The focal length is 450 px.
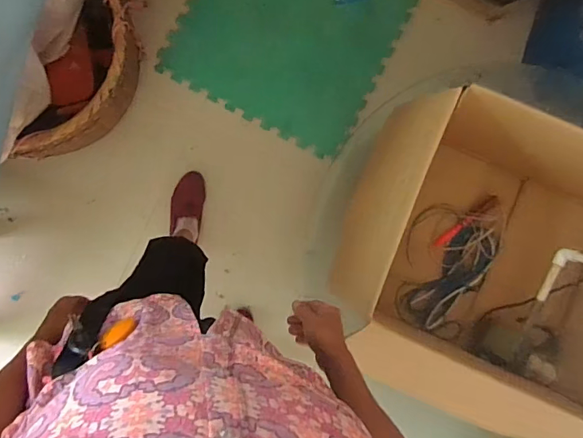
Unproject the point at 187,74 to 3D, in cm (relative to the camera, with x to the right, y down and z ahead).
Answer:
(-29.1, -40.2, 121.1)

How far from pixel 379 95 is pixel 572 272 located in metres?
0.613

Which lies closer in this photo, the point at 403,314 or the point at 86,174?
the point at 403,314

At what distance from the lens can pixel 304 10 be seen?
127.5cm

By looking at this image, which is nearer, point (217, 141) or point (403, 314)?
point (403, 314)

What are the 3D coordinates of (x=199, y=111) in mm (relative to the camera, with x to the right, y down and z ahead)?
(-256, -295, 1203)

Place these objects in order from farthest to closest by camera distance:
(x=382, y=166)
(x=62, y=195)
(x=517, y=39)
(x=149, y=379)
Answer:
(x=517, y=39) → (x=62, y=195) → (x=382, y=166) → (x=149, y=379)

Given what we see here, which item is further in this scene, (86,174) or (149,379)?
(86,174)

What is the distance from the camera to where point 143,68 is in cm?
115.6

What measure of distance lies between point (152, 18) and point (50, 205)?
0.580 metres

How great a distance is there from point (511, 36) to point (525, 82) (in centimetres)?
14.7

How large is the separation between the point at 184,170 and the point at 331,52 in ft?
1.763

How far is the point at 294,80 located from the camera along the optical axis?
4.226 feet

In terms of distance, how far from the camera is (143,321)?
18.74 inches

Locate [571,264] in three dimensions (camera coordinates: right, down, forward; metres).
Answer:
(0.600, 0.094, 1.064)

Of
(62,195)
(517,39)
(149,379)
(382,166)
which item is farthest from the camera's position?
(517,39)

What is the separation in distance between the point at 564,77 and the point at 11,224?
1.558 meters

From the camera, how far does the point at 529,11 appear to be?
129.8 centimetres

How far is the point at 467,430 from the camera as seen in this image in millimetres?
1197

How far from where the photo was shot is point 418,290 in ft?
3.390

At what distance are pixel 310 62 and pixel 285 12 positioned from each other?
0.159 metres

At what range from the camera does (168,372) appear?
1.022ft

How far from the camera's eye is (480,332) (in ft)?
3.416
